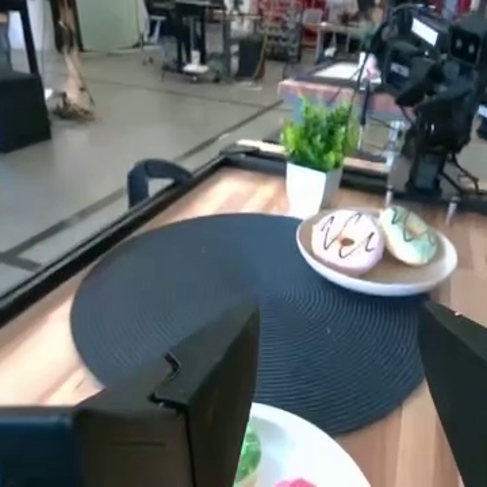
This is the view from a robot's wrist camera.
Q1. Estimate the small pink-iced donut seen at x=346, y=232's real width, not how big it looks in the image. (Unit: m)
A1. 0.09 m

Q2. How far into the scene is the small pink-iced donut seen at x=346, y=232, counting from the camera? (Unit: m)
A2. 0.53 m

